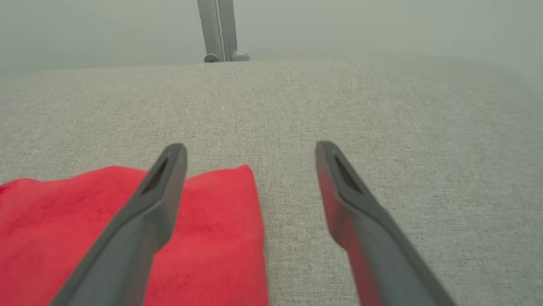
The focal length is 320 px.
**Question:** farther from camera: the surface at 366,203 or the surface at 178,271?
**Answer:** It would be the surface at 178,271.

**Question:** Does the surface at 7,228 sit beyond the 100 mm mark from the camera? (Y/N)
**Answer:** Y

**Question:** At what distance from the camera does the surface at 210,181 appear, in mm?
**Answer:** The camera is 227 mm from the surface at 210,181.

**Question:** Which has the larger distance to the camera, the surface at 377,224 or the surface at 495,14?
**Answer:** The surface at 495,14 is further.

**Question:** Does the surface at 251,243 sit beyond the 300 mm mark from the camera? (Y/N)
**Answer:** N

